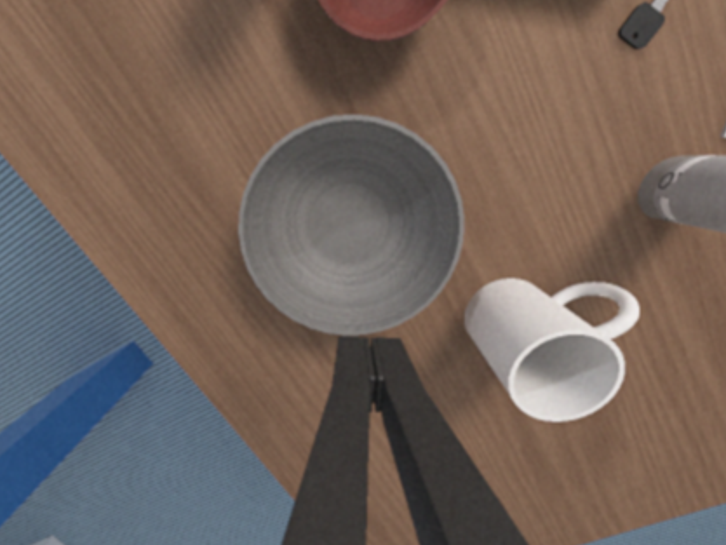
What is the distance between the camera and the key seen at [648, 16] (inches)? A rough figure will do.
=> 9 in
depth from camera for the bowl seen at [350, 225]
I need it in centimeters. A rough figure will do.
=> 28 cm
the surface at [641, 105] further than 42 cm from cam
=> no
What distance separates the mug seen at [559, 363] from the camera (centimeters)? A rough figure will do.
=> 29 cm
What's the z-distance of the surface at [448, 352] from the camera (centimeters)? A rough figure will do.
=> 33 cm
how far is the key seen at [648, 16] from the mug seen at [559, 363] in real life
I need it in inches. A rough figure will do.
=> 10 in
